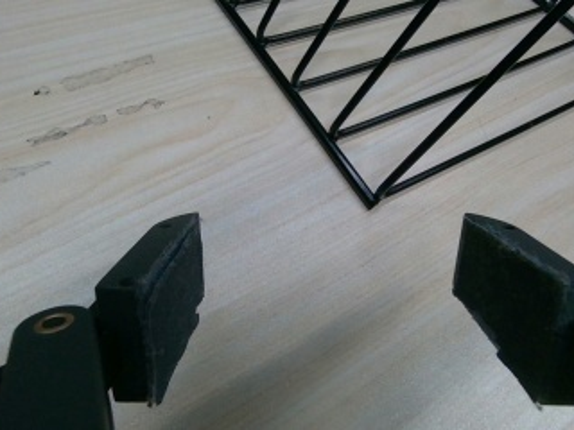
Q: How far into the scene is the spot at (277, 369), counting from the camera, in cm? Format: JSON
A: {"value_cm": 12.2}
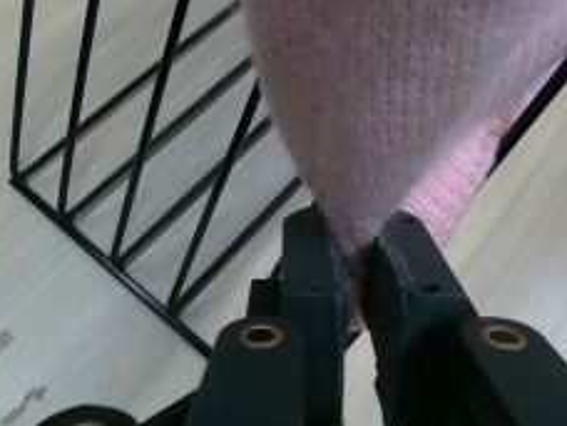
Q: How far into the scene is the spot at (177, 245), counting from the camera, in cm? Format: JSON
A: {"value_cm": 24.4}
